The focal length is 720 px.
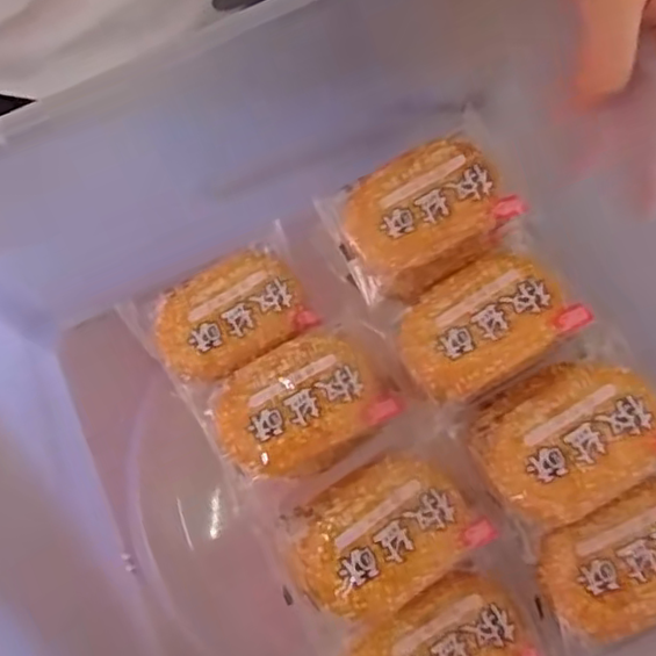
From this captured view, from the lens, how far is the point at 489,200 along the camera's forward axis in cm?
33.6

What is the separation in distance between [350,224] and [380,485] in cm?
12.6

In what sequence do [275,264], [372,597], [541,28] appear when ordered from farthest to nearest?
[275,264]
[541,28]
[372,597]

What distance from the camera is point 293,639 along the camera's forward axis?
0.34m

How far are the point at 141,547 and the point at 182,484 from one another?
0.04 meters

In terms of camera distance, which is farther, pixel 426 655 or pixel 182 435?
pixel 182 435

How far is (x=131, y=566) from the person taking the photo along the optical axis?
1.096 feet

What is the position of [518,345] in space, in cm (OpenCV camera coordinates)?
(8.4, 0.8, 31.9)

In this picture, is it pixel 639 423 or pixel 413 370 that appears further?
pixel 413 370

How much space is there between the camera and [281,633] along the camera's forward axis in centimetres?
34.3

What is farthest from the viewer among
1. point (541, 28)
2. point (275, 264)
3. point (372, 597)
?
point (275, 264)

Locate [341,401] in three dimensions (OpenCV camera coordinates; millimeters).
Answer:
(6, 33, 324)

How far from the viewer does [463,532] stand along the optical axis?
0.30 metres

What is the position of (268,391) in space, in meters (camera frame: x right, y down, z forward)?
(-0.027, 0.029, 0.327)

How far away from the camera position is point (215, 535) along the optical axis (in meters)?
0.36

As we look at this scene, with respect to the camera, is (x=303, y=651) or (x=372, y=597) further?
(x=303, y=651)

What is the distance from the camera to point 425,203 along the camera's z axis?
1.123 feet

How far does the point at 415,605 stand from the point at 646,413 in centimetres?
12.8

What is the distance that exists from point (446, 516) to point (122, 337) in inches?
7.50

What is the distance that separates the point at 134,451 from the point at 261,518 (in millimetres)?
74

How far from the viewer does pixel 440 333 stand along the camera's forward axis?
12.87 inches

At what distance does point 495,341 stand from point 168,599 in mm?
194

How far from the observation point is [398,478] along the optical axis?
0.31m
